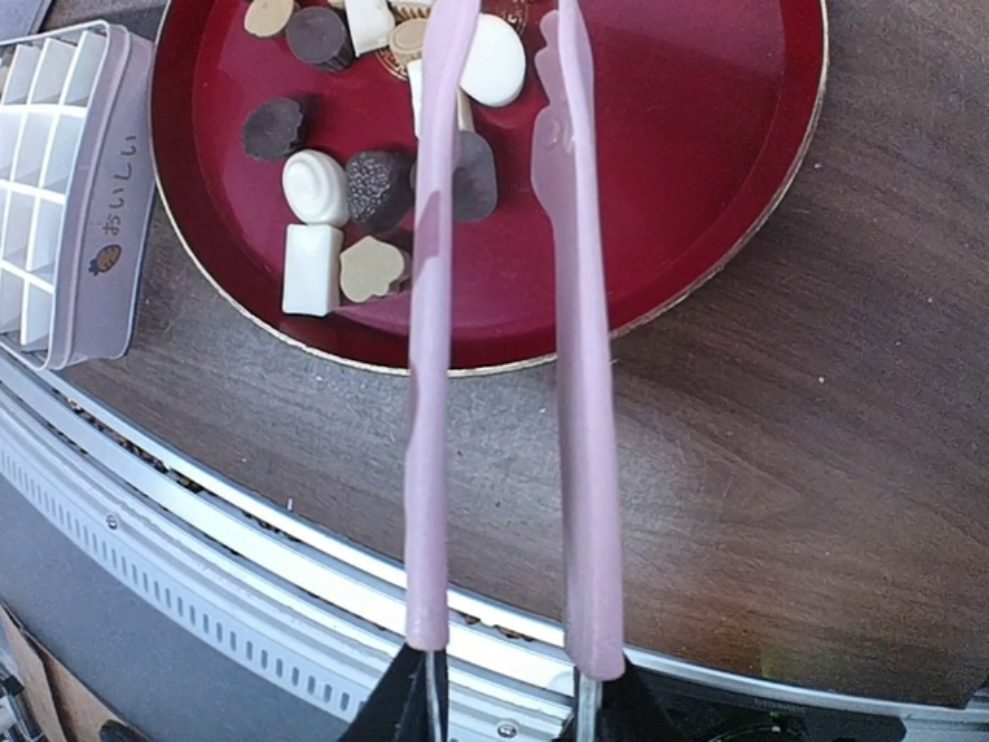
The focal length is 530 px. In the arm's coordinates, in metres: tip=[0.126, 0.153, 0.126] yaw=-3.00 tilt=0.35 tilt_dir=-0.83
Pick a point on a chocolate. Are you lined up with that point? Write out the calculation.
Chocolate: pixel (317, 34)
Going straight down, the gripper lands at: (568, 464)
Offset right in the picture ≈ -0.097 m
Offset up in the picture ≈ 0.184 m
Picture right, in the arm's axes = (cos(yaw), sin(yaw)) = (cos(-3.00), sin(-3.00)) = (-0.990, -0.141)
Picture up, in the arm's axes = (-sin(yaw), cos(yaw)) = (0.141, -0.990)
Move = offset right × picture right + offset up × picture up = -0.097 × (-0.990, -0.141) + 0.184 × (0.141, -0.990) = (0.122, -0.168) m
New position = tip + move = (0.126, 0.153) + (0.122, -0.168) = (0.248, -0.015) m
Distance to move = √(0.122² + (-0.168)²) = 0.208 m
Lined up (within 0.02 m)? 0.208 ≥ 0.02, so no
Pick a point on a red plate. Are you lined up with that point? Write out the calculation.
Red plate: pixel (713, 84)
Going straight down, the gripper lands at: (568, 464)
Offset right in the picture ≈ 0.061 m
Offset up in the picture ≈ 0.152 m
Picture right, in the arm's axes = (cos(yaw), sin(yaw)) = (cos(-3.00), sin(-3.00)) = (-0.990, -0.141)
Picture up, in the arm's axes = (-sin(yaw), cos(yaw)) = (0.141, -0.990)
Move = offset right × picture right + offset up × picture up = 0.061 × (-0.990, -0.141) + 0.152 × (0.141, -0.990) = (-0.039, -0.159) m
New position = tip + move = (0.126, 0.153) + (-0.039, -0.159) = (0.087, -0.006) m
Distance to move = √((-0.039)² + (-0.159)²) = 0.164 m
Lined up (within 0.02 m)? 0.164 ≥ 0.02, so no
